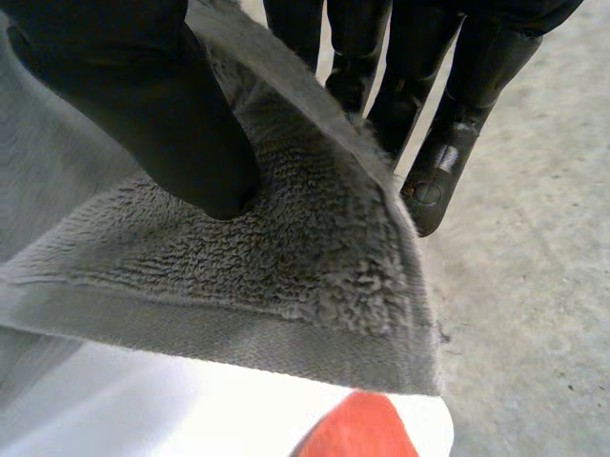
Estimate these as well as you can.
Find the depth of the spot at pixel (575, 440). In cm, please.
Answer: Estimated at 60.9 cm.
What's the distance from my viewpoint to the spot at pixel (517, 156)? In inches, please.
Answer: 23.6 in, roughly.
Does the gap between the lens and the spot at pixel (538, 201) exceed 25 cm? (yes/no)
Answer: yes
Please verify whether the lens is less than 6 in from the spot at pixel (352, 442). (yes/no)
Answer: no
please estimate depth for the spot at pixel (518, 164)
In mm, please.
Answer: It's roughly 599 mm from the lens.
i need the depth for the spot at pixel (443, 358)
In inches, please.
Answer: Maybe 27.8 in.
